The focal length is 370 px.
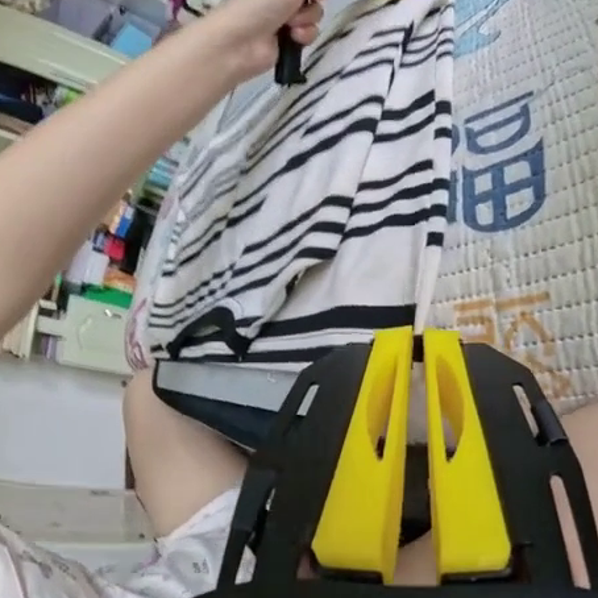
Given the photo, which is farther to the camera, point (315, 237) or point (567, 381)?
point (315, 237)

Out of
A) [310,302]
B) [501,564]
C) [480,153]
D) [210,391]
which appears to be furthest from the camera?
[210,391]

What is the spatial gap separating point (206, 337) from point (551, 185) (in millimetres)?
396

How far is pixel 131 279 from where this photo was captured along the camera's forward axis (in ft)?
9.263

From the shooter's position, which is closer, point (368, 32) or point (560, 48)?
point (560, 48)

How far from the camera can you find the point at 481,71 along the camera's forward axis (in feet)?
0.736

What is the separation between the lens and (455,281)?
0.202 meters

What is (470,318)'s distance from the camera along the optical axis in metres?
0.191

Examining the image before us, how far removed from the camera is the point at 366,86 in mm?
299

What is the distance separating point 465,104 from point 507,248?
0.121 metres

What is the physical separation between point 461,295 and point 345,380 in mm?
131

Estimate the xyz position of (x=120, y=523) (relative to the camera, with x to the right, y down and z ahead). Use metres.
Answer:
(-1.421, 1.550, 2.363)

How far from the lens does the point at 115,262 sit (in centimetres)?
282.2

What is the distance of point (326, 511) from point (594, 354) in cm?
15.0

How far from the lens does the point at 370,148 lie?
0.908 ft

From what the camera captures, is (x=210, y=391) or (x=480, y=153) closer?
(x=480, y=153)

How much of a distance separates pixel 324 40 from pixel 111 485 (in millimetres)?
3514

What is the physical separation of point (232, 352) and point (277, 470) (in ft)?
1.010

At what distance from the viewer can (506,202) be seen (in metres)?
0.185

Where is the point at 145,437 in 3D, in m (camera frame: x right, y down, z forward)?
(-0.284, 0.233, 0.628)

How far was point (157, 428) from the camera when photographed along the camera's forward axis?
2.026 feet

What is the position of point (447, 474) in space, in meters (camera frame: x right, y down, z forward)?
(0.028, 0.035, 0.064)

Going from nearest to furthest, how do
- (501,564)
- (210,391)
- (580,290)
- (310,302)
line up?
(501,564)
(580,290)
(310,302)
(210,391)
